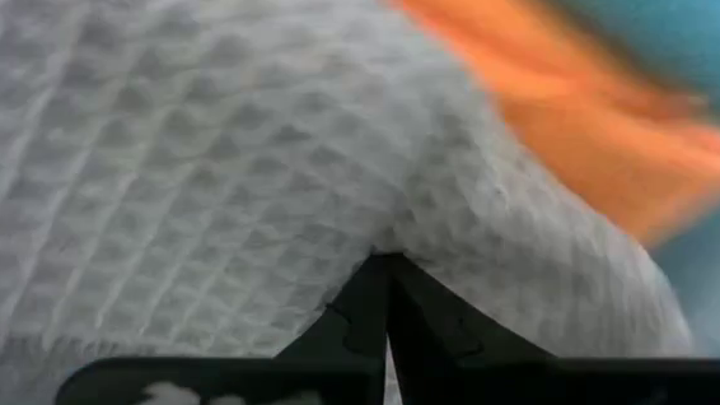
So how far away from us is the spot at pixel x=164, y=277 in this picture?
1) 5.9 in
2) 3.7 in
2)
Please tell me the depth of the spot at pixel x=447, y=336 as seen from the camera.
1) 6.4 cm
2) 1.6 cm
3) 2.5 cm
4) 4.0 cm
1)
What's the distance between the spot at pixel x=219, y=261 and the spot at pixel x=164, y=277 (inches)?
0.5 in.
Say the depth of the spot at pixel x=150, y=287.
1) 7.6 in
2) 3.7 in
2)
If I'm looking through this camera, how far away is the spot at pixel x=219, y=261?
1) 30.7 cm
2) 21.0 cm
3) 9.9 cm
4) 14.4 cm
3)
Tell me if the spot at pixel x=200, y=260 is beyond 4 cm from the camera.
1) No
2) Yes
2)
